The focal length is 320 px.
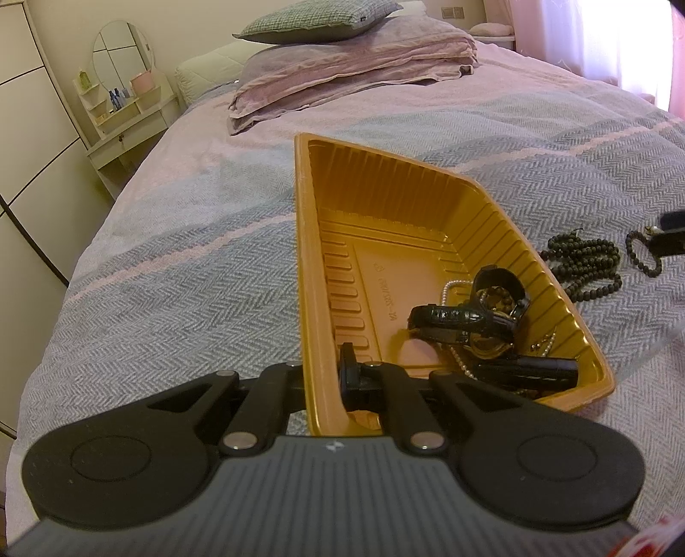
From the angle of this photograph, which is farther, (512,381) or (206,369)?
(206,369)

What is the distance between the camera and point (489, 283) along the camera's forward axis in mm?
235

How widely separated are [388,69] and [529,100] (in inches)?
15.68

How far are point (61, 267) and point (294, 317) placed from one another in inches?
64.69

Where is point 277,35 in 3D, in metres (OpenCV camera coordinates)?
(-0.168, -0.696, 0.729)

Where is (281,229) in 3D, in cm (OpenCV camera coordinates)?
(-6.6, -5.6, 39.0)

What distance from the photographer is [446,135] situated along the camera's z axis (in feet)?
1.45

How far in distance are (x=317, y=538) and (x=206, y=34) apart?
208.4 cm

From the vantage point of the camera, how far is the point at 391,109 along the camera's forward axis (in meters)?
0.61

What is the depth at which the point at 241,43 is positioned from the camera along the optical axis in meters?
1.34

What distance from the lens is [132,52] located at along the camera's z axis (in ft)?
4.24

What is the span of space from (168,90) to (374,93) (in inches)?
58.97

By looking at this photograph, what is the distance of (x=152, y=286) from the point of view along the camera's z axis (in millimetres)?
395

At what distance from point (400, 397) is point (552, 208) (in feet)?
1.09

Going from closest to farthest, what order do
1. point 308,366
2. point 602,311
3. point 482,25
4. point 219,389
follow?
point 219,389, point 308,366, point 602,311, point 482,25

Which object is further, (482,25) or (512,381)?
(482,25)

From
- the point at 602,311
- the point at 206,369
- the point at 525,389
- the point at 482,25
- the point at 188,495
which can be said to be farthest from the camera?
the point at 482,25

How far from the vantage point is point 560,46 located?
1.02 metres

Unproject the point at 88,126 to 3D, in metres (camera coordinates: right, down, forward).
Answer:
(-1.563, -0.940, 1.407)

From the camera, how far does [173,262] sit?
0.42 meters

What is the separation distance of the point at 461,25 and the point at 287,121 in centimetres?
183.6

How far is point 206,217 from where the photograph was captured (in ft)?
1.55

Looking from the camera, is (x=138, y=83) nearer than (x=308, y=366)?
No
